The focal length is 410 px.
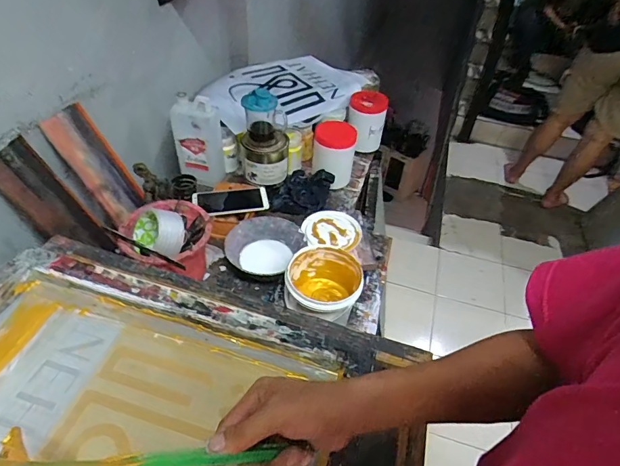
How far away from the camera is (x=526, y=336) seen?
16.73 inches

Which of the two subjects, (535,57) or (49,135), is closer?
(49,135)

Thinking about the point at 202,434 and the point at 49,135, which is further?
the point at 49,135

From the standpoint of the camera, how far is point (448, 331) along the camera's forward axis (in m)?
1.853

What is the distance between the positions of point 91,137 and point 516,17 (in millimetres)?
2149

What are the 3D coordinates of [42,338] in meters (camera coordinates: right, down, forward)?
(-0.337, 0.133, 0.520)

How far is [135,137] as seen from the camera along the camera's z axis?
94.6 cm

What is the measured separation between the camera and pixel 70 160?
73.6 centimetres

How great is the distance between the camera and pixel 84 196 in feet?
2.585

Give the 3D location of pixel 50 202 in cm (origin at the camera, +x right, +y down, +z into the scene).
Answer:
(-43.3, -5.0, 68.5)

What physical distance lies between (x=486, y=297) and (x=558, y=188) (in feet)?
2.428

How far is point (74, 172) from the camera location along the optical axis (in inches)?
30.34

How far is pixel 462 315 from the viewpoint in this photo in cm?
181.2

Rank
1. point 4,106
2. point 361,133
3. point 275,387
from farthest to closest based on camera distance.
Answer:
point 361,133, point 4,106, point 275,387

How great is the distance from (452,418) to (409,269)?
4.930 ft

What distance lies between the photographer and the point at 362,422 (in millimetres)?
357

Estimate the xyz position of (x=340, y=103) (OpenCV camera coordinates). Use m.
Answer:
(0.084, -0.350, 1.105)

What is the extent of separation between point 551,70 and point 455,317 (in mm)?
1523

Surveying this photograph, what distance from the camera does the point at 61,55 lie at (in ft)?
2.361

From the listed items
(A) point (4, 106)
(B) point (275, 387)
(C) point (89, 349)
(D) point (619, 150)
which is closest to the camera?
(B) point (275, 387)

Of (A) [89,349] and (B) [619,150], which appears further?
(B) [619,150]

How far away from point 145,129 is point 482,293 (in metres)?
1.514

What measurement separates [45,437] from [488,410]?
1.512ft
